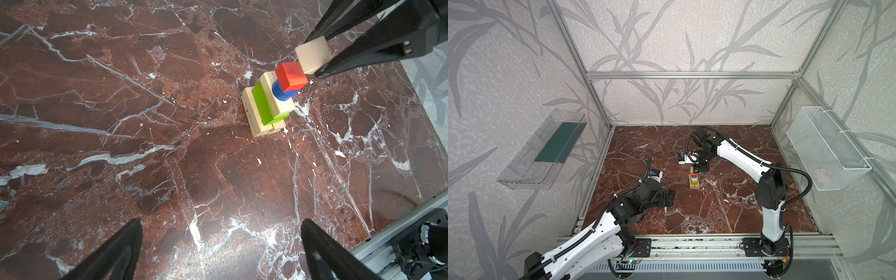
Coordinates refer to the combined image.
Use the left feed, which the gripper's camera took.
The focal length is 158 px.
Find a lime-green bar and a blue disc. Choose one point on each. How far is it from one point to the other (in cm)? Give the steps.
Lime-green bar: pixel (264, 104), depth: about 24.0 cm
Blue disc: pixel (282, 93), depth: about 20.8 cm
Offset in the image plane: about 1.7 cm
Depth offset = 24.0 - 20.8 = 3.2 cm
Total distance = sqrt(offset in the image plane^2 + depth offset^2) = sqrt(1.7^2 + 3.2^2) = 3.6 cm
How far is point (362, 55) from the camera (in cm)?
13.0
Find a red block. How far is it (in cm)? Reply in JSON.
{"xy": [290, 76], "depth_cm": 19.3}
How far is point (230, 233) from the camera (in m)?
0.227
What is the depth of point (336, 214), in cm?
28.6
